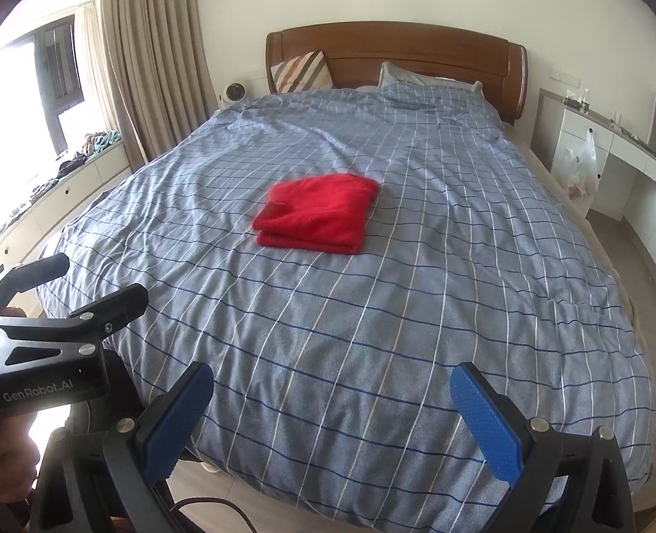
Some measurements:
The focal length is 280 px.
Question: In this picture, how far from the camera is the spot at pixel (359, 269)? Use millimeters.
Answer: 400mm

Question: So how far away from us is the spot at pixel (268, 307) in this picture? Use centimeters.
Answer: 36.2cm

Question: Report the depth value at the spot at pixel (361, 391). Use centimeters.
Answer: 27.7cm

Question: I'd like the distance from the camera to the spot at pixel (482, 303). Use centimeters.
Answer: 34.2cm

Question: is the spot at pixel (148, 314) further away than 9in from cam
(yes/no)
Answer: yes

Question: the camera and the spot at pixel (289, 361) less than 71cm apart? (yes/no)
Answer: yes

